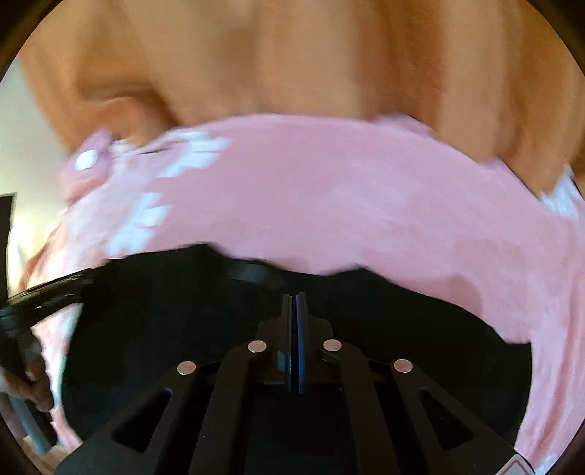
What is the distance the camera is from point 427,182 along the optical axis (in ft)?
0.68

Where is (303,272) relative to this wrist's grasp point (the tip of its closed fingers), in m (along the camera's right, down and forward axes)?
(0.006, -0.016, 0.048)

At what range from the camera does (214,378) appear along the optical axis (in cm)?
6.8

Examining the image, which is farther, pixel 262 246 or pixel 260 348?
pixel 262 246

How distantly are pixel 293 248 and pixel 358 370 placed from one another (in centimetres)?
13.2

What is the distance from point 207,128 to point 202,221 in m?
0.19

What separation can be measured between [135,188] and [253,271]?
29.0 centimetres

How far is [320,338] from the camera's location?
8.8 cm

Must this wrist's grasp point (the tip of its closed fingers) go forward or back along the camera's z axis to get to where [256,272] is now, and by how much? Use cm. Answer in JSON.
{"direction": "forward", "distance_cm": 5.2}

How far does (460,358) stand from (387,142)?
246 mm

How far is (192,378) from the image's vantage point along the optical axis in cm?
6.1

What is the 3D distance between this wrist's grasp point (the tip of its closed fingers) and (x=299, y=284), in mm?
36

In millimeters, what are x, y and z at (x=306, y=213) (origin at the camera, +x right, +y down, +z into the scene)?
(12, -30, 208)

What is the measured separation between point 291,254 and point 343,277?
0.159 ft

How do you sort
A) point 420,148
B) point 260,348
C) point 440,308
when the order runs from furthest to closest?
point 420,148 > point 440,308 > point 260,348

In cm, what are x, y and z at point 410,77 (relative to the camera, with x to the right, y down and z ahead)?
(16.3, -23.6, 21.9)

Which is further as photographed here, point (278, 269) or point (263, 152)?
point (263, 152)

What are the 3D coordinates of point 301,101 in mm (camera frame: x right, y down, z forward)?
(10, -195, 261)

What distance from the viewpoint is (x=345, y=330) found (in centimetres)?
13.9

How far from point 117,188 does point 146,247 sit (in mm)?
215

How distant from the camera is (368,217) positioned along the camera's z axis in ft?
0.64

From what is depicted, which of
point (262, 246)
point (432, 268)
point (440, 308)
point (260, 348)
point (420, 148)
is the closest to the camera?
point (260, 348)

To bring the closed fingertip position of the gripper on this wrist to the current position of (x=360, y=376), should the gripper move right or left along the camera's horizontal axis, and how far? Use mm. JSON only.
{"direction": "right", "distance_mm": 21}

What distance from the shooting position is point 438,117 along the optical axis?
0.668 feet

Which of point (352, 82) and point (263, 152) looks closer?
point (352, 82)

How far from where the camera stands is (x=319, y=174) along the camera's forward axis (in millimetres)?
235

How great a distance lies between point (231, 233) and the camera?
0.21 m
